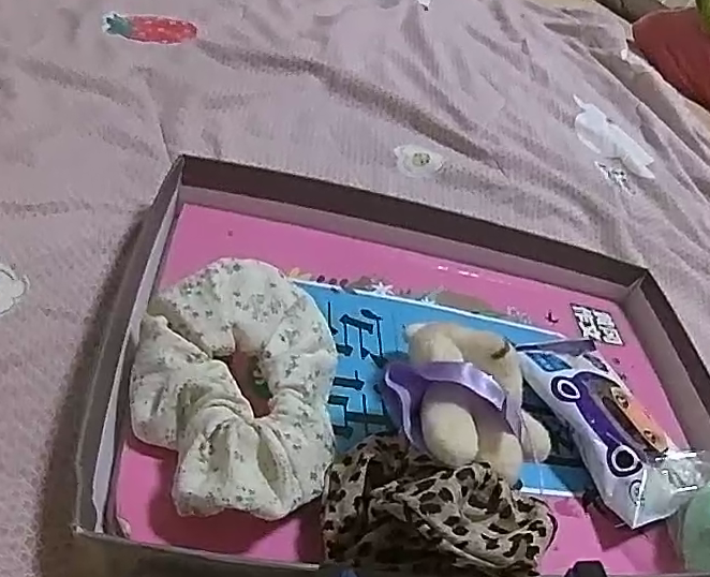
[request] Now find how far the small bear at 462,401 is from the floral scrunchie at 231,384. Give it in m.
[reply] I get 0.084 metres.
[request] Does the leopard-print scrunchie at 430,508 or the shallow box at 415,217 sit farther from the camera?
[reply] That would be the shallow box.
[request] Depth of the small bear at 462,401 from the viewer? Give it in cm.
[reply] Approximately 22.3 centimetres.
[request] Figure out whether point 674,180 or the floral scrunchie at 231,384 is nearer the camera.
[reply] The floral scrunchie at 231,384 is nearer.
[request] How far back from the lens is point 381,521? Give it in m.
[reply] Approximately 0.198 metres.
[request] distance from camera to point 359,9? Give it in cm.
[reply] Point 359,9 sits about 63.0 centimetres away.
